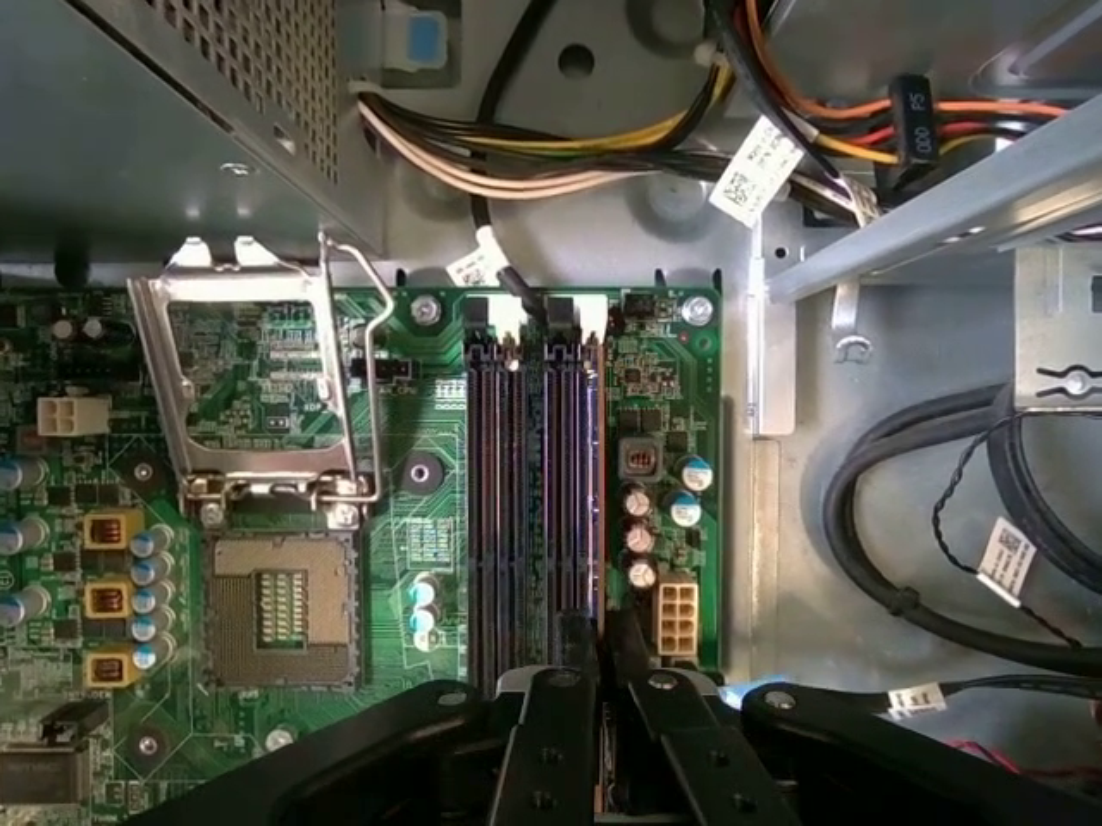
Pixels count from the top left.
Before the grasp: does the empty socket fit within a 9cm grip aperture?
yep

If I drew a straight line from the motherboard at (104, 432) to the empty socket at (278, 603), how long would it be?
6.5cm

